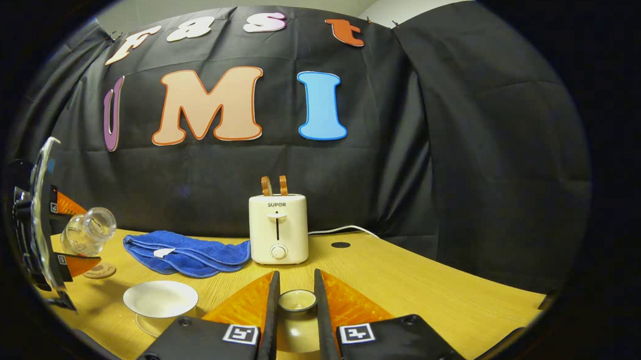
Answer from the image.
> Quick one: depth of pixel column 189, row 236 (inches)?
Roughly 21.6 in from the viewpoint.
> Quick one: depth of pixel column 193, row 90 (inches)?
Roughly 19.5 in from the viewpoint.
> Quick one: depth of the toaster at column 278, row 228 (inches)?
Roughly 15.8 in from the viewpoint.
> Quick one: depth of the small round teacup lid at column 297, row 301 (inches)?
Roughly 3.8 in from the viewpoint.
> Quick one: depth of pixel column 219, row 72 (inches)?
Roughly 21.4 in from the viewpoint.
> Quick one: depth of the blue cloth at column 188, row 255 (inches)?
Roughly 13.0 in from the viewpoint.
